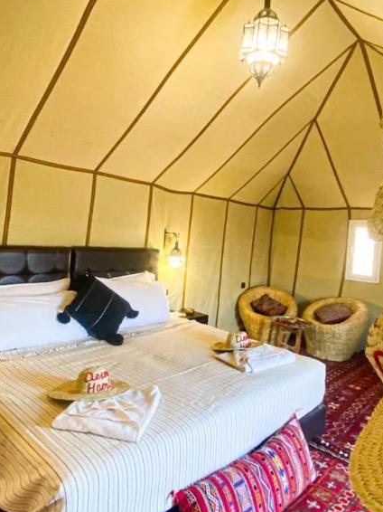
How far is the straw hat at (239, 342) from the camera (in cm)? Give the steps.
Edges: (212, 350), (258, 340)
Real size: about 34.9 cm
Size in pixels = sqrt((258 - 212)^2 + (350 - 340)^2) = 47 px
Focal length: about 380 px
Depth = focal length * real size / size in pixels = 380 * 34.9 / 47 = 282.2 cm
